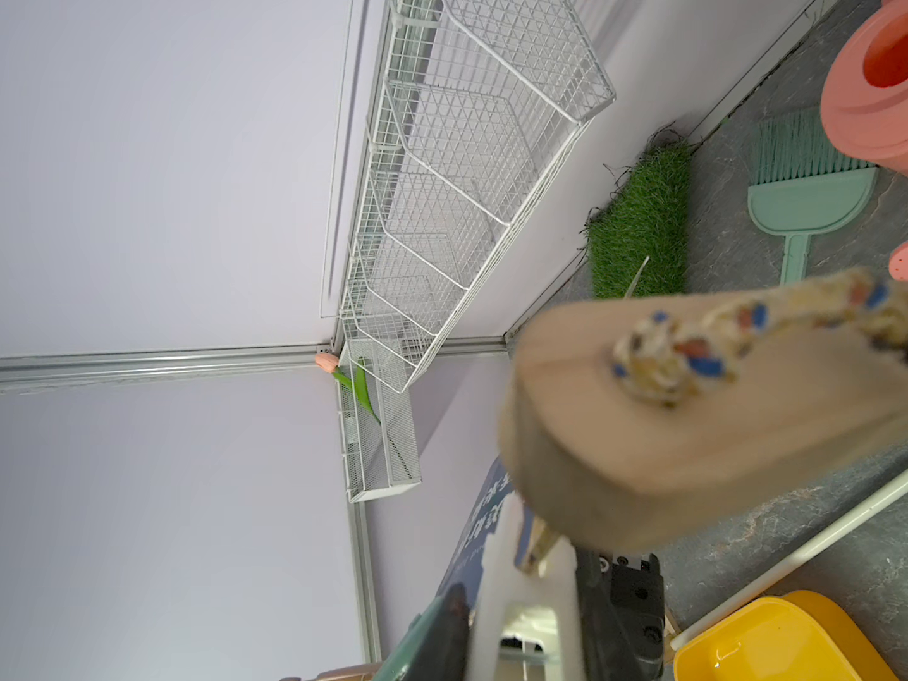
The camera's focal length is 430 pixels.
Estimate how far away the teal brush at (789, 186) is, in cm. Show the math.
Real span ≈ 12.4 cm
Endpoints: (752, 149), (833, 230)
Span in the image = √((833 - 752)² + (230 - 149)²) = 115 px
Distance from the camera = focal length · real span / span in the image = 430 · 12.4 / 115 = 46.4 cm
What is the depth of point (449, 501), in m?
0.920
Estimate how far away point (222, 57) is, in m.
0.329
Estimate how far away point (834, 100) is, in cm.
30.7
